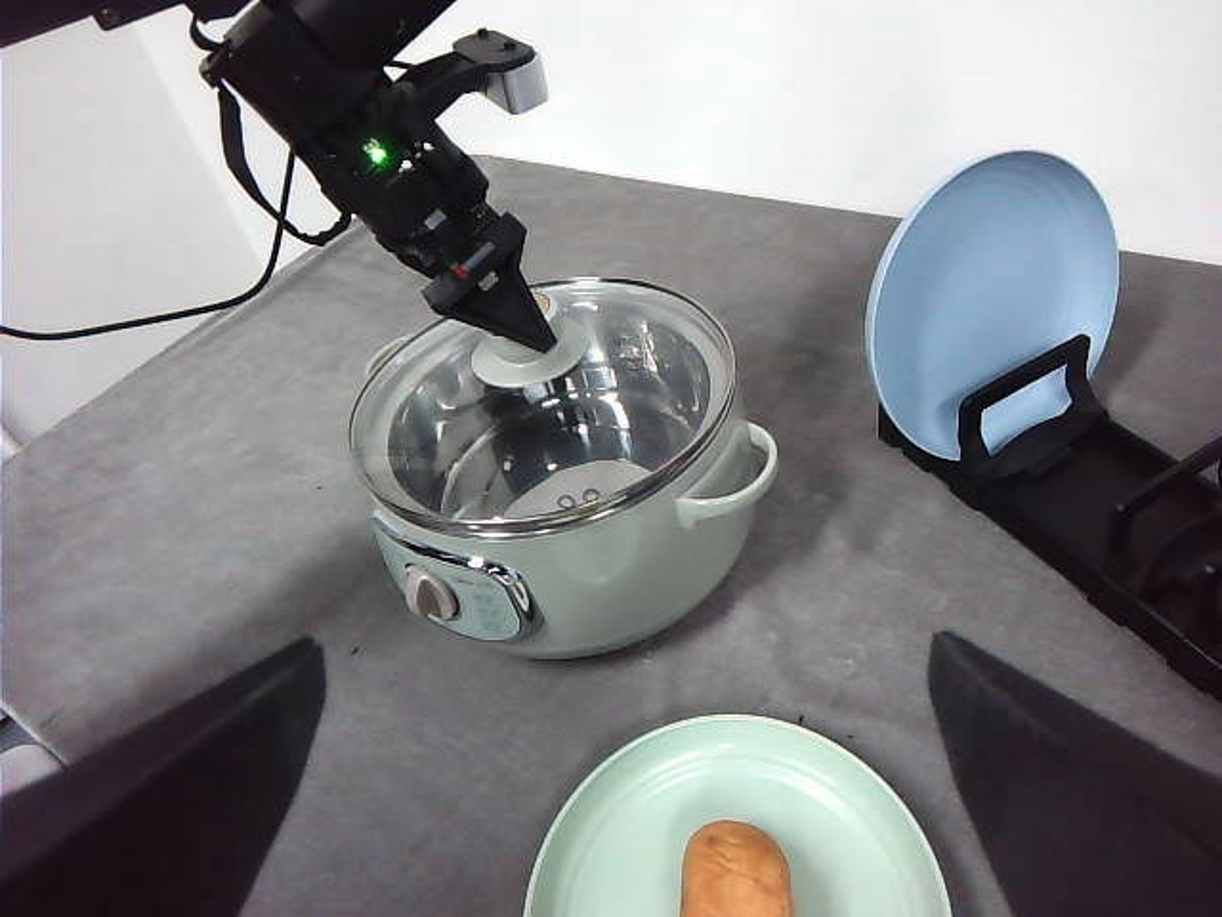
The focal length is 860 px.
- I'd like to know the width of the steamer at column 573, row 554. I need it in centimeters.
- Approximately 22.8 centimeters
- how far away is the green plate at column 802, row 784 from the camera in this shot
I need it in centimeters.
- Approximately 46.0 centimeters
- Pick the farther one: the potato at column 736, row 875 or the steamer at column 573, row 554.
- The steamer
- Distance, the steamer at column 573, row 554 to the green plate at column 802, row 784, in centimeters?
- Approximately 17.2 centimeters
